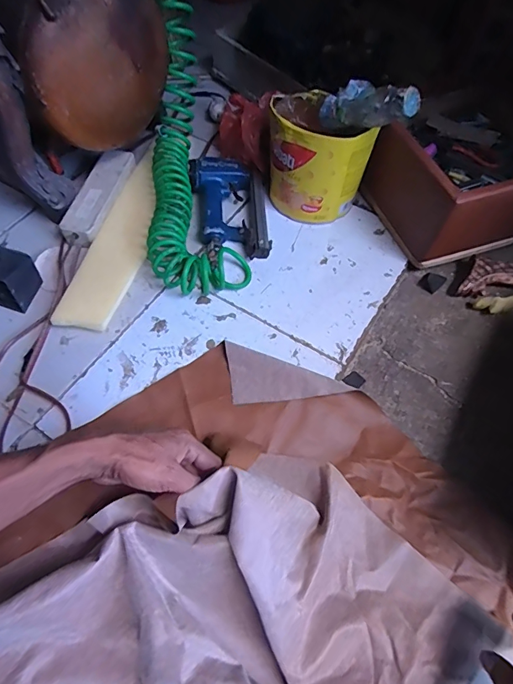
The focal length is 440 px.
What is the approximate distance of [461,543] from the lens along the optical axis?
49.8cm

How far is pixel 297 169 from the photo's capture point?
0.675 meters

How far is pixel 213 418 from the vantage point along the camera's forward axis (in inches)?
22.21

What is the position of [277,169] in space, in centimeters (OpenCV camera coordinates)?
(3.4, -27.6, 70.5)

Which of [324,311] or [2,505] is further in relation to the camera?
[324,311]

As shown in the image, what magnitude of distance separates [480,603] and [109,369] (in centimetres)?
52.1

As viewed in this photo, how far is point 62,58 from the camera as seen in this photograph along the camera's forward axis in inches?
21.94

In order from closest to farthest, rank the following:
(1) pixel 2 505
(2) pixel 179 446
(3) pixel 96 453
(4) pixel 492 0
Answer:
(1) pixel 2 505 < (3) pixel 96 453 < (2) pixel 179 446 < (4) pixel 492 0

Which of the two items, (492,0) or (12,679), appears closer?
(12,679)

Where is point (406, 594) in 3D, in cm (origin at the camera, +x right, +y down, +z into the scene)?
(15.9, 26.8, 46.6)

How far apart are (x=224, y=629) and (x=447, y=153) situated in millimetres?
754

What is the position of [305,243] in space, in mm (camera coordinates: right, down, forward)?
(80, -161, 722)

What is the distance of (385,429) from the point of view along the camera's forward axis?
57.4 cm

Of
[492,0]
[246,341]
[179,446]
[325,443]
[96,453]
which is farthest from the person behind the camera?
[492,0]

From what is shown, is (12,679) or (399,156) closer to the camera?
(12,679)

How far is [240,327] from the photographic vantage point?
64.0 cm

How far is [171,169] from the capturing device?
0.713 meters

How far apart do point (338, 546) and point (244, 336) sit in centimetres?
29.6

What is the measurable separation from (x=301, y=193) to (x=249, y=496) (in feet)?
1.589

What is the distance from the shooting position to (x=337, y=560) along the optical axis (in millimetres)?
479

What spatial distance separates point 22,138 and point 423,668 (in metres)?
0.784

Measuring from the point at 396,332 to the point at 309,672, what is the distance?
0.434 metres

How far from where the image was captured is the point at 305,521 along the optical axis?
47.1 centimetres
